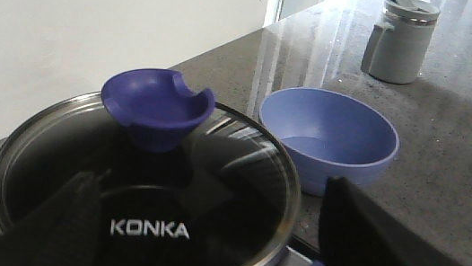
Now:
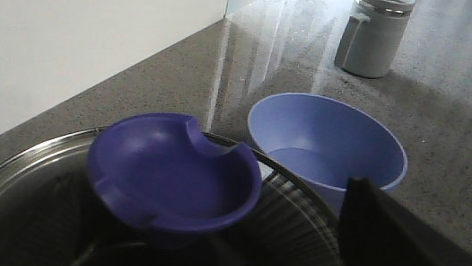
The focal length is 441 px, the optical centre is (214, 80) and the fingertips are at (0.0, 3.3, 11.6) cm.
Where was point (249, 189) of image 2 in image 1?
[204, 110]
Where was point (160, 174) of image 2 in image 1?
[148, 104]
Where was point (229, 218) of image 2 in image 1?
[183, 122]
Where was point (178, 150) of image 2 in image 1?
[165, 92]
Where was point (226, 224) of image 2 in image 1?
[181, 125]
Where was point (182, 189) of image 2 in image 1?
[159, 112]
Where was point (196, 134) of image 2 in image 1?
[179, 82]
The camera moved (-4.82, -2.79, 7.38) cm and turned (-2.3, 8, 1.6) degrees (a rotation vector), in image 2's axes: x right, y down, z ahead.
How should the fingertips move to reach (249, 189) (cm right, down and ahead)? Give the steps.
Match in image 1: (204, 110)
Lens distortion: small
Corrected for the turn = (204, 110) rotated by (2.3, -8, -1.6) degrees = (142, 94)
Parallax in x = 142 - 249 = -107 px
Pixels from centre = 142 - 214 = -72 px
Depth = (focal length * move right - pixels from centre * move ahead) / parallax = (441 * (-4.82) - (-72) * 7.38) / (-107) = (-2125.62 - (-531.36)) / (-107) = -1594.26 / (-107) = 14.9 cm
Right of the camera = (x - centre x) * depth / focal length = (249 - 214) * 14.9 / 441 = 1.2 cm
Down from the camera = (y - centre y) * depth / focal length = (189 - 80) * 14.9 / 441 = 3.7 cm
From the fingertips = (right, down, depth) - fingertips = (1.2, 3.7, 14.9) - (0.0, 3.3, 11.6) = (1.2, 0.4, 3.3) cm
Is that point where the fingertips would close? no
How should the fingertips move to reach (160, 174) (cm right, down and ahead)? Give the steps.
Match in image 1: (148, 104)
Lens distortion: small
Corrected for the turn = (148, 104) rotated by (2.3, -8, -1.6) degrees = (84, 89)
Parallax in y = 89 - 174 = -85 px
Pixels from centre = 89 - 80 = 9 px
Depth = (focal length * move down - pixels from centre * move ahead) / parallax = (441 * (-2.79) - 9 * 7.38) / (-85) = (-1230.39 - 66.42) / (-85) = -1296.81 / (-85) = 15.3 cm
Right of the camera = (x - centre x) * depth / focal length = (160 - 214) * 15.3 / 441 = -1.9 cm
Down from the camera = (y - centre y) * depth / focal length = (174 - 80) * 15.3 / 441 = 3.3 cm
From the fingertips = (right, down, depth) - fingertips = (-1.9, 3.3, 15.3) - (0.0, 3.3, 11.6) = (-1.9, 0.0, 3.7) cm
Is that point where the fingertips would close? no
